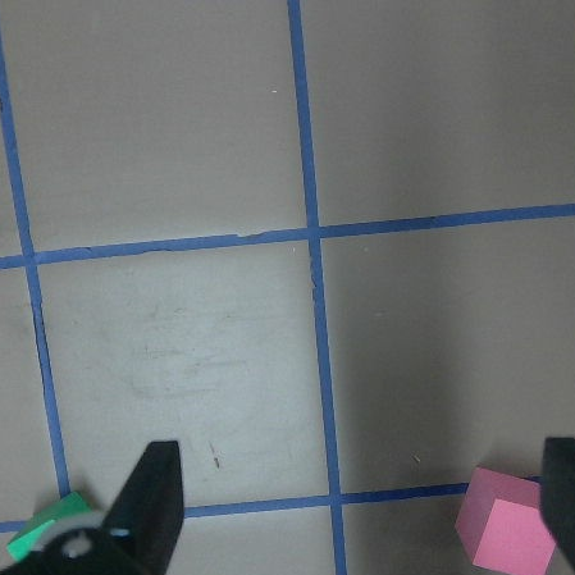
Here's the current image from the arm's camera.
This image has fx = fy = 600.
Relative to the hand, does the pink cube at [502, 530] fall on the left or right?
right
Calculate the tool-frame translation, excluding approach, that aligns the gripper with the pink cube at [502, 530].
0.132 m to the right, then 0.208 m down
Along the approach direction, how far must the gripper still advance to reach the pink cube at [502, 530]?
0.292 m
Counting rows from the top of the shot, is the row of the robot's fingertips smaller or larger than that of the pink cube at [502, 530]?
smaller
